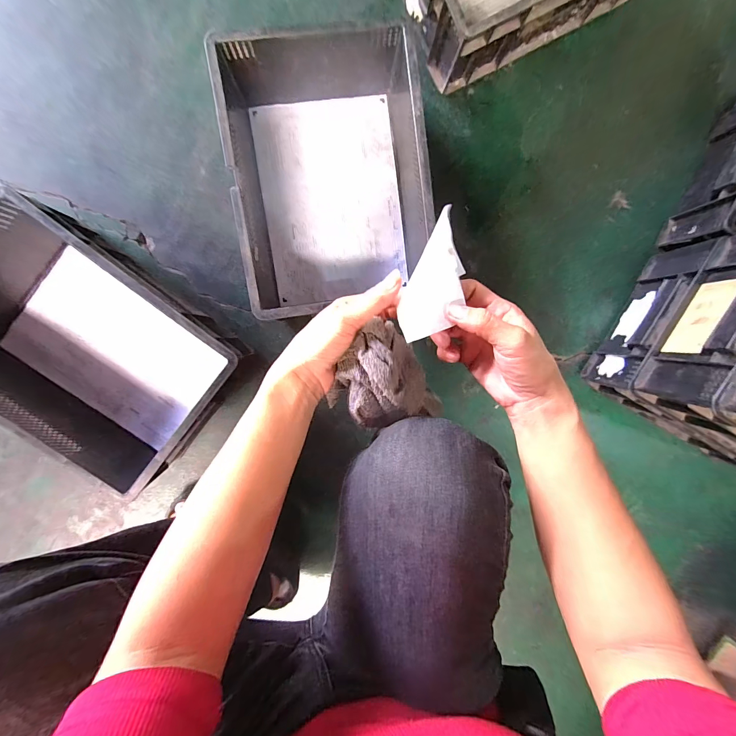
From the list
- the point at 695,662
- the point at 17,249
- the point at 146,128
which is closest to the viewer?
the point at 695,662

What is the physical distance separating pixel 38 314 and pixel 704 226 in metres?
1.004

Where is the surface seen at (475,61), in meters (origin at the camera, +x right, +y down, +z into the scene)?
(0.156, -0.445, 0.487)

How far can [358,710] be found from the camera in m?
0.294

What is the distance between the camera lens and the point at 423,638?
259mm

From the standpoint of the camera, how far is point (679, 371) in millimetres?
423

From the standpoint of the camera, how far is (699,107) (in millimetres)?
541

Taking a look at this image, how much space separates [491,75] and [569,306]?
391 mm

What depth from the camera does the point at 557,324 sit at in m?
0.575

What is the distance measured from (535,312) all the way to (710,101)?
0.425 m

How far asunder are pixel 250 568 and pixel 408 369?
198 mm

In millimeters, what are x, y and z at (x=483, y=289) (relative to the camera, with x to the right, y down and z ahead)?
(97, -66, 282)

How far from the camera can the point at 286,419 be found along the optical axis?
0.865 feet

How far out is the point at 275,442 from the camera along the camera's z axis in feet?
0.842

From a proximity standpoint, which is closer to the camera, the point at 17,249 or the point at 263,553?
the point at 263,553

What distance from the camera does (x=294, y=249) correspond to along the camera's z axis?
52.8 cm

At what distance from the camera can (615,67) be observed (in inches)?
20.77

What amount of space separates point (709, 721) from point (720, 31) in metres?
0.907

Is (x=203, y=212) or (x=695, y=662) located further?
(x=203, y=212)

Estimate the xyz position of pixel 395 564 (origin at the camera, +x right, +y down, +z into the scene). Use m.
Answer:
(0.020, 0.143, 0.244)

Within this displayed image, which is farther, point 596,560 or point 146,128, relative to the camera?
point 146,128

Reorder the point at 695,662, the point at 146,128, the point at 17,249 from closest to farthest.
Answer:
the point at 695,662 → the point at 17,249 → the point at 146,128

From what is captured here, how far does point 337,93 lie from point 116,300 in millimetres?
482
